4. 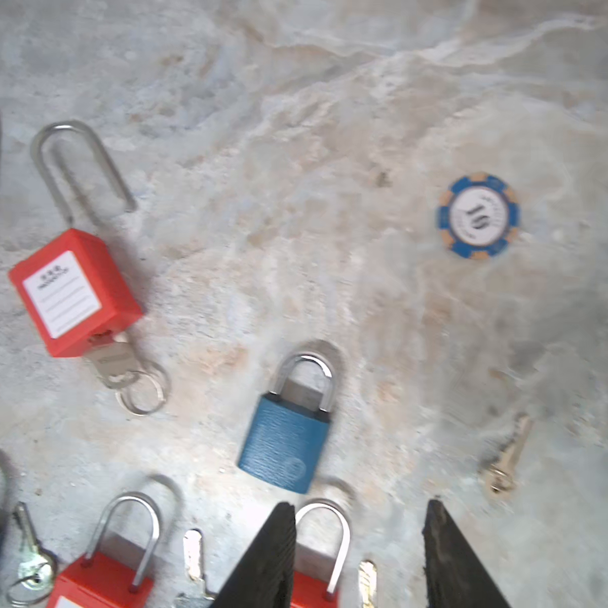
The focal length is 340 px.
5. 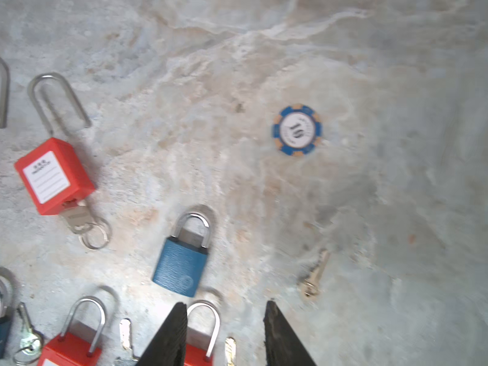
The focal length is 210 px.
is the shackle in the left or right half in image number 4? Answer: Left.
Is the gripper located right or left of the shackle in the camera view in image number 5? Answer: Right.
